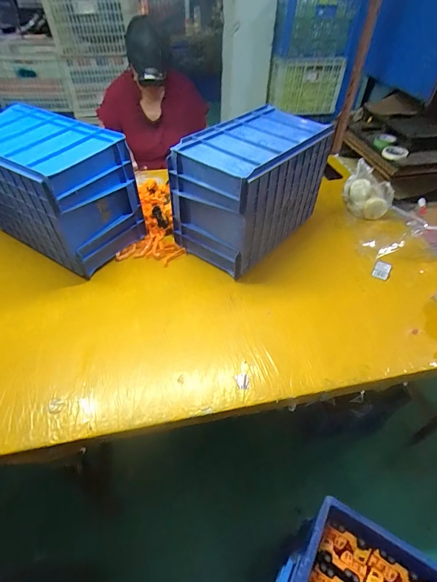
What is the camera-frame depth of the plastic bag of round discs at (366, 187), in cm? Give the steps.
Opposite edges: (348, 178), (386, 212)
Actual size across the line of sight ≈ 20.5 cm
Apparent size = √((386 - 348)² + (212 - 178)²) = 51 px
Focal length ≈ 320 px
Depth = focal length · actual size / apparent size = 320 · 20.5 / 51 = 128.6 cm
